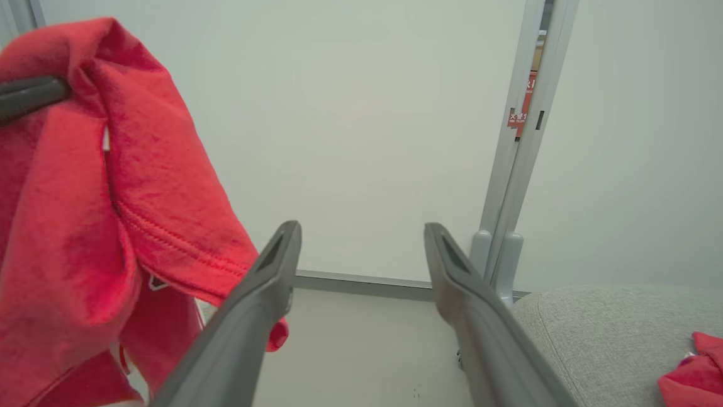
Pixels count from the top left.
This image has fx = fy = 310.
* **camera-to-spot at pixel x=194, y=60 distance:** 23.7 inches
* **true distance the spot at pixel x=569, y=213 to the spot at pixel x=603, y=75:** 10.6 inches
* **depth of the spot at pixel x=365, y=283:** 34.1 inches
